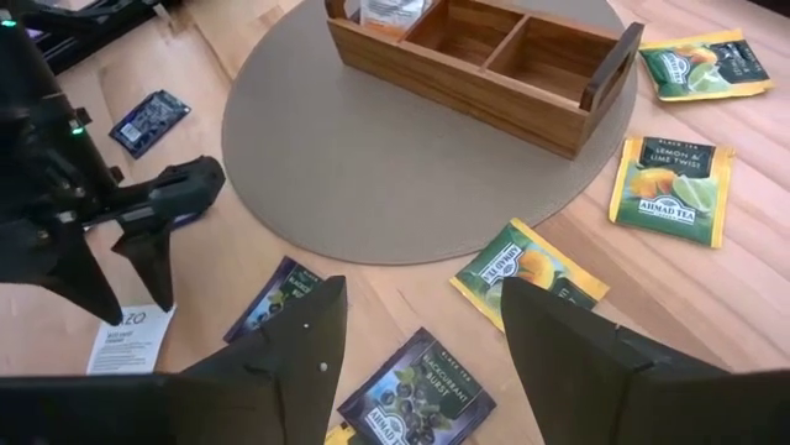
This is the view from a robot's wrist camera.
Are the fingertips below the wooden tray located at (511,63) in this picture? yes
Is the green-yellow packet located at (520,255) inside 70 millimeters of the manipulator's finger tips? no
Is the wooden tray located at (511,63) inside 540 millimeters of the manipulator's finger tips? yes
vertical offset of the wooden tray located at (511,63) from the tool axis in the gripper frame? up: 65 millimeters
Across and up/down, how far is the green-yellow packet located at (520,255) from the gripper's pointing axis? right: 76 millimeters; down: 58 millimeters
